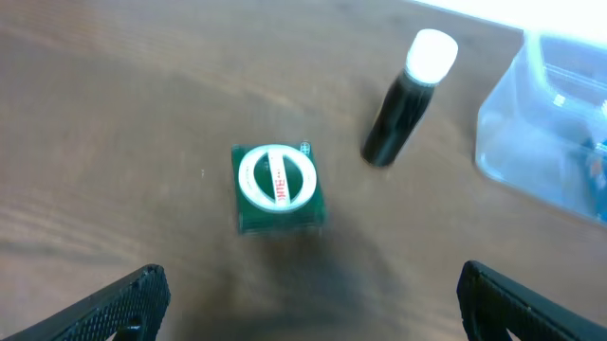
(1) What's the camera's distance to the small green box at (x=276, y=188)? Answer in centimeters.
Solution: 21.7
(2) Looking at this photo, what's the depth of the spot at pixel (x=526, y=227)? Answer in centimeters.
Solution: 26.8
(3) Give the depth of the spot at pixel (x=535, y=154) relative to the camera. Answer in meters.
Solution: 0.247
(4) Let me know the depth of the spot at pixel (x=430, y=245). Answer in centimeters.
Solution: 24.1
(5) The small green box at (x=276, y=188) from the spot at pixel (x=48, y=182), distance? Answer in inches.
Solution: 6.4
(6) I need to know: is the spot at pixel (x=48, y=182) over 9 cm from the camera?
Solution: Yes.
